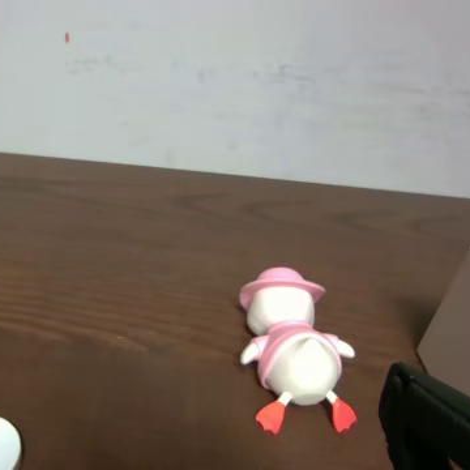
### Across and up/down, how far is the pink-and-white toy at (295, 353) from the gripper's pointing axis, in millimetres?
Right 78 millimetres; down 114 millimetres

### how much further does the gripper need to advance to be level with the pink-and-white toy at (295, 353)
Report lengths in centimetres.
Around 14.0 centimetres

